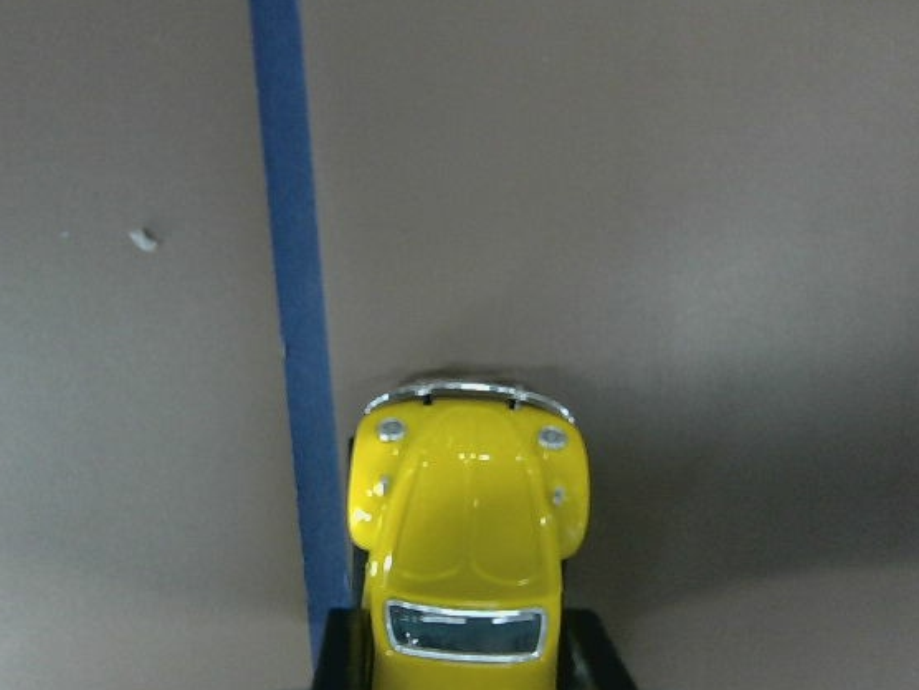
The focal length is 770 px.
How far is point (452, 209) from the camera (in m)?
0.16
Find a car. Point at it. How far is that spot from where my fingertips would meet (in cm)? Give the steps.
Where the fingertips would meet: at (460, 655), depth ≈ 16.0 cm
Car: at (468, 472), depth ≈ 14.1 cm
Forward = object depth − fingertip depth = 14.1 − 16.0 = -1.9 cm
Right of the fingertips ≈ 0.0 cm
Down from the fingertips ≈ -4.0 cm
Distance = √(forward² + right² + down²) = √((-1.9)² + 0.0² + (-4.0)²) = 4.4 cm
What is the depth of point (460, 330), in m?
0.17
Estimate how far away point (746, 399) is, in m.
0.17
